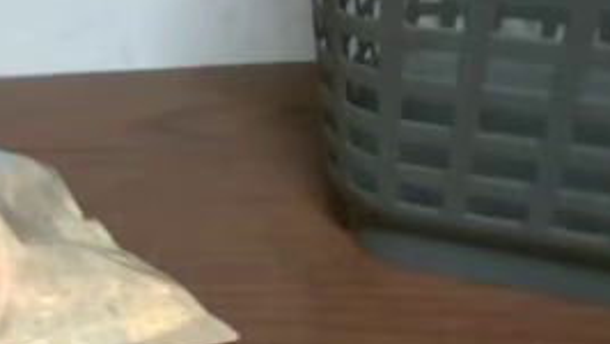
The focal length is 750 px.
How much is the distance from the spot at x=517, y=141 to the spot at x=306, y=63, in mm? 317 mm.
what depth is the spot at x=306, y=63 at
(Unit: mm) 625 mm.
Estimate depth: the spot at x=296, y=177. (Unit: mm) 470 mm.
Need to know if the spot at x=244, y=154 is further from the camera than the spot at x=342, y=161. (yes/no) Yes.
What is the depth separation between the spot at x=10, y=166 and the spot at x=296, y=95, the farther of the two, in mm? 166 mm.
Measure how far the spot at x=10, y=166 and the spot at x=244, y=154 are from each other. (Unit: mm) 154 mm.
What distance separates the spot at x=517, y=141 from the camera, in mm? 330 mm.
